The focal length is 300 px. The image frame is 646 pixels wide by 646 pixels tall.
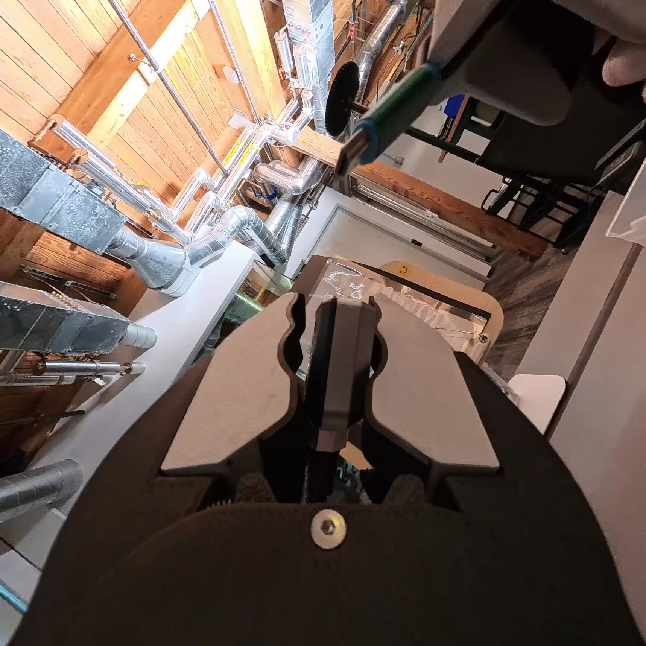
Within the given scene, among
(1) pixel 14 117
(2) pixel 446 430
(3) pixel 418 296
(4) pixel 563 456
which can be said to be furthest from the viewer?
(1) pixel 14 117

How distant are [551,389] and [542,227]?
342.0cm

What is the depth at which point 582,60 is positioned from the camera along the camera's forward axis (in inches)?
4.71

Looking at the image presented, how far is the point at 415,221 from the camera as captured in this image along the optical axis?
15.794 ft

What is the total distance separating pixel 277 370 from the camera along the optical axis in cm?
8.8

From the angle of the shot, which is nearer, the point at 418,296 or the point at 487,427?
the point at 487,427

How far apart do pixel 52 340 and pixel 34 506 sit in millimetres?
1513

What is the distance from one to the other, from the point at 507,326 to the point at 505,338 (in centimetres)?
18.4

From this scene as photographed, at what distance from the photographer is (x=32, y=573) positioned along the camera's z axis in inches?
103.09

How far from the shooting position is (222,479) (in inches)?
2.53

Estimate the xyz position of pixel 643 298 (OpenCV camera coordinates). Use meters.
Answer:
(0.424, -0.032, 0.376)

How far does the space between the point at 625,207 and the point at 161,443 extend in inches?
20.06

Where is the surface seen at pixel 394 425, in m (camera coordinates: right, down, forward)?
(0.017, 0.024, 0.071)

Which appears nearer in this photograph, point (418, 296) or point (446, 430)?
point (446, 430)

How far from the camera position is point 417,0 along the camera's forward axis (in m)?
3.800

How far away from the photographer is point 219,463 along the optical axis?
2.57 inches

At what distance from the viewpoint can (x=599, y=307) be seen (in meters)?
0.453

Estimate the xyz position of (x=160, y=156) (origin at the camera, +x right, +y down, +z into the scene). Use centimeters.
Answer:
(-145.5, -150.7, 280.5)

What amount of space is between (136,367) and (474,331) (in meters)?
3.087

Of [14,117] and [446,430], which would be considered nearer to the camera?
[446,430]

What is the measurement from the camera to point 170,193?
10.248 ft

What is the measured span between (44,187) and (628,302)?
2.313 m

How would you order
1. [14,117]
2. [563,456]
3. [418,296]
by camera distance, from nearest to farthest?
[563,456] < [418,296] < [14,117]
